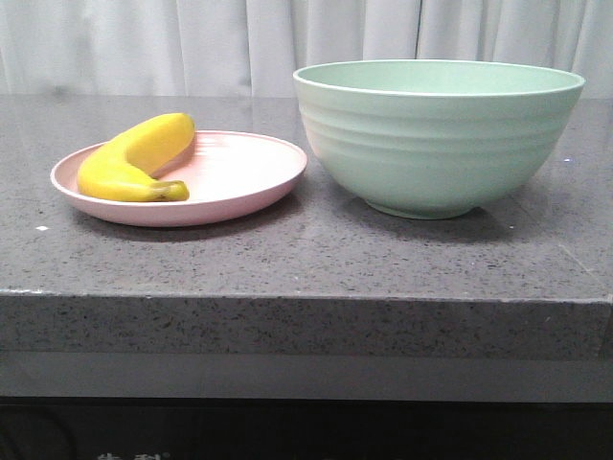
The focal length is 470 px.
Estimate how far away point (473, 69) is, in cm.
41.4
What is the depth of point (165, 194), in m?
0.293
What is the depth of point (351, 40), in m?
0.816
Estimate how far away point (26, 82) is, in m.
0.841
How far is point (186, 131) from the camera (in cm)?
43.6
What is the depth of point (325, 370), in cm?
29.5
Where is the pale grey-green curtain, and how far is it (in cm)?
(576, 35), 81.4 cm
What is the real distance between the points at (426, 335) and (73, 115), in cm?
81.4
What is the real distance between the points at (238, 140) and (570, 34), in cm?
68.1
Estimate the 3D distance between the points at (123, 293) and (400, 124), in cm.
18.0
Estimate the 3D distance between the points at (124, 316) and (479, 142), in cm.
22.1
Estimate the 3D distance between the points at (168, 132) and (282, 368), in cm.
23.4
